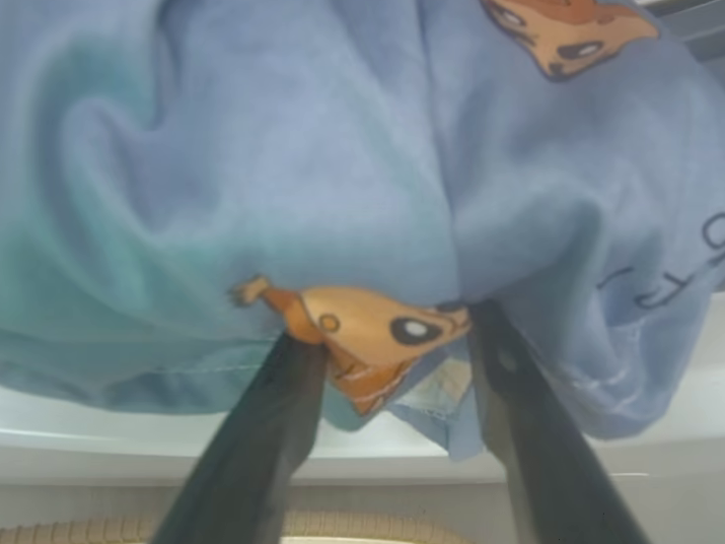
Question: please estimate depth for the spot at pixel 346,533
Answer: 24.0 cm

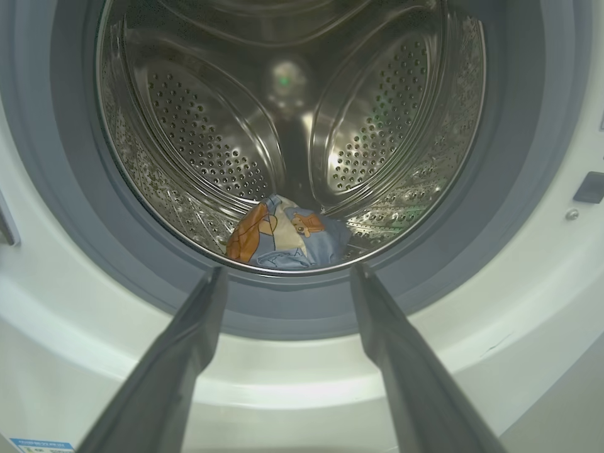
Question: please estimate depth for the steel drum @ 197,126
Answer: 52.6 cm

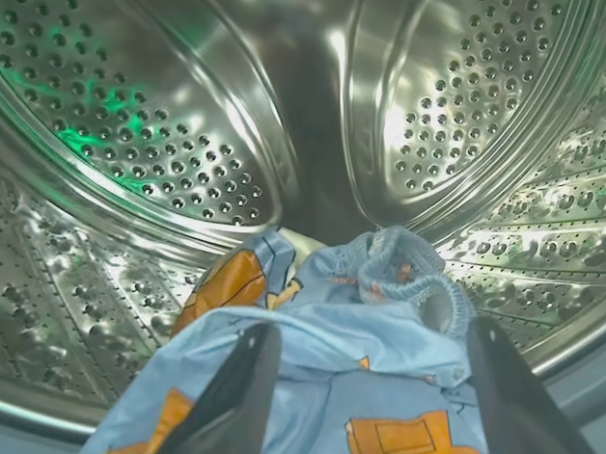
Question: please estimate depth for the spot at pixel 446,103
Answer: 40.7 cm

